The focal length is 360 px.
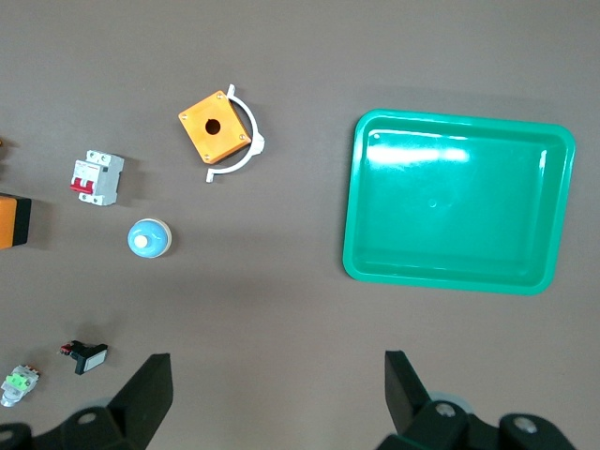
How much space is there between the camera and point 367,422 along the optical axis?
0.623 m

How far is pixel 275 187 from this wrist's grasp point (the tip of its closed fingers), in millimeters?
432

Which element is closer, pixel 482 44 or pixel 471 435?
pixel 471 435

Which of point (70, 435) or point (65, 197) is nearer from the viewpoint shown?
point (70, 435)

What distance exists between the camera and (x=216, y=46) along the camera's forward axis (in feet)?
1.810

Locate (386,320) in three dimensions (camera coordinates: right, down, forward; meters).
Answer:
(0.140, 0.155, 0.600)

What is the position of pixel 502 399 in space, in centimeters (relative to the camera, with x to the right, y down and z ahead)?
(34.1, 29.6, 61.3)

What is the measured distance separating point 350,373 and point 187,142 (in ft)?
1.525

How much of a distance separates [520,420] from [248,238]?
20.20 inches

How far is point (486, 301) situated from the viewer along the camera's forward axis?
1.947ft

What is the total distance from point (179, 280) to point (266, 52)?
38.7 cm

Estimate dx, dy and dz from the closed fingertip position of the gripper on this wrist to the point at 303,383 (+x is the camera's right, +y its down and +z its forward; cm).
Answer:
(1.2, 20.9, 45.2)

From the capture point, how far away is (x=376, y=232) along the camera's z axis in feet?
1.907

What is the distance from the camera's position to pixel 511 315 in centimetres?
59.5

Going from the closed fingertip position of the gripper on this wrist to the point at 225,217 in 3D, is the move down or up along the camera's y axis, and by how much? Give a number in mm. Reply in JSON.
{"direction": "up", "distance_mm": 75}

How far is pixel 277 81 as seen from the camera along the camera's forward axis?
21.93 inches

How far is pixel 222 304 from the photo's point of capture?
0.601m

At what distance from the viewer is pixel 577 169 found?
565 mm

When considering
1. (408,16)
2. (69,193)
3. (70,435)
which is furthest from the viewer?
(69,193)

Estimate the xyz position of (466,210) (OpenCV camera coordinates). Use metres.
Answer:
(0.261, -0.026, 0.575)

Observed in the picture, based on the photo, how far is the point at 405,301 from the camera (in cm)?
59.6

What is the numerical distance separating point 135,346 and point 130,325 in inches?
1.45

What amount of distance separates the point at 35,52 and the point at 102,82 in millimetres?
111

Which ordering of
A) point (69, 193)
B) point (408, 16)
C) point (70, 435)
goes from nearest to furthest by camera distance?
point (70, 435) < point (408, 16) < point (69, 193)

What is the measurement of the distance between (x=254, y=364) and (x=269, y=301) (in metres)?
0.114

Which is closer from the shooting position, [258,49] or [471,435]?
[471,435]

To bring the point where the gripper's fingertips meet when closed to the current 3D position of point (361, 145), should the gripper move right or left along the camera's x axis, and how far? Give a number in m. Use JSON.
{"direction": "right", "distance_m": 0.099}
